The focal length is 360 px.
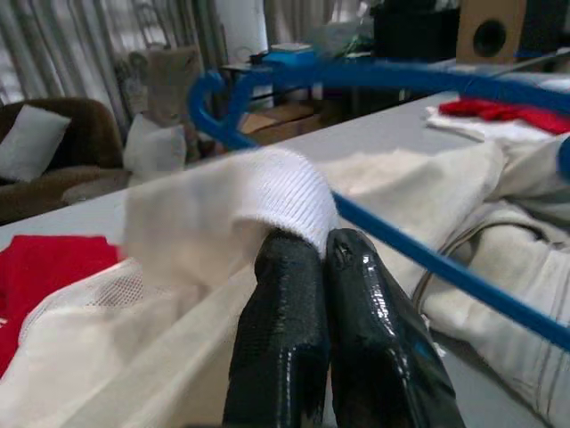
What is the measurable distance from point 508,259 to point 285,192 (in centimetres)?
22.4

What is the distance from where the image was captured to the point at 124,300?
26.1cm

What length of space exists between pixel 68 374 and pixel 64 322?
40 mm

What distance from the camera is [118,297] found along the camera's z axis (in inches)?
10.35

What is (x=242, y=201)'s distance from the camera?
0.091m

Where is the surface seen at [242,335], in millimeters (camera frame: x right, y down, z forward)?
(-8, 21, 63)

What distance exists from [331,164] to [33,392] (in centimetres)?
32.3

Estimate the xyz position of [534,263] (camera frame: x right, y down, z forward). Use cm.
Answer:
(16.3, 3.2, 23.9)

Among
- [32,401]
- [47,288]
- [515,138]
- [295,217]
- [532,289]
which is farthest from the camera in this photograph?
[515,138]

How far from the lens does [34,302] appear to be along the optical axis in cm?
28.3

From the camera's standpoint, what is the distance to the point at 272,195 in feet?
0.286

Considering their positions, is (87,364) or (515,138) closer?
(87,364)

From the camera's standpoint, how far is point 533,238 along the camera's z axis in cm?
26.0

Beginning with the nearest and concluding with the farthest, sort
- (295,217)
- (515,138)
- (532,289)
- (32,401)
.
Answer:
(295,217) < (32,401) < (532,289) < (515,138)

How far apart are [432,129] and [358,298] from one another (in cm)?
69.4

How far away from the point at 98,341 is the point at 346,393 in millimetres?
216

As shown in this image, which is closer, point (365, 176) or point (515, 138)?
point (365, 176)

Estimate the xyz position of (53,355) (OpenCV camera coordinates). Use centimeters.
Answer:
(-13.8, 8.1, 20.9)

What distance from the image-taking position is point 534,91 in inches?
4.37

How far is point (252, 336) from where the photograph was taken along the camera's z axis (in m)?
0.061

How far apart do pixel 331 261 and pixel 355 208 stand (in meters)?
0.055

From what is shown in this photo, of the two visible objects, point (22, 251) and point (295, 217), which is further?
point (22, 251)

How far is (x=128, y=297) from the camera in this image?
264 millimetres
